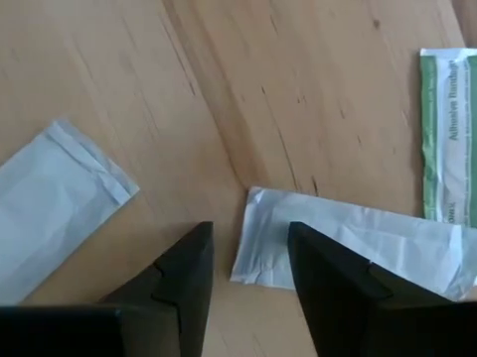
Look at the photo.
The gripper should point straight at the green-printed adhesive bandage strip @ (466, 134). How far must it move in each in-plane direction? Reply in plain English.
Roughly 73 mm right and 31 mm up.
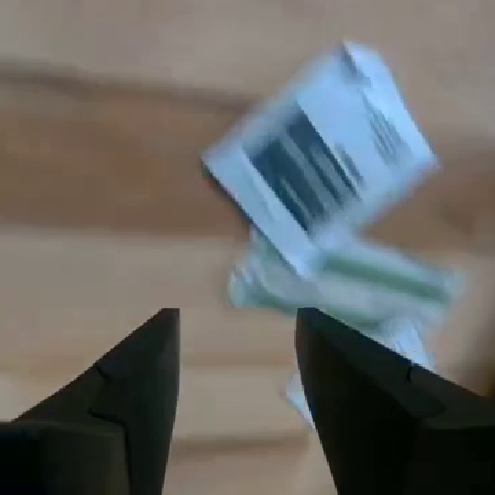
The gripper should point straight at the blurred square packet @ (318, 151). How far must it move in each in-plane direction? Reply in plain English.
Roughly 24 mm right and 36 mm up.
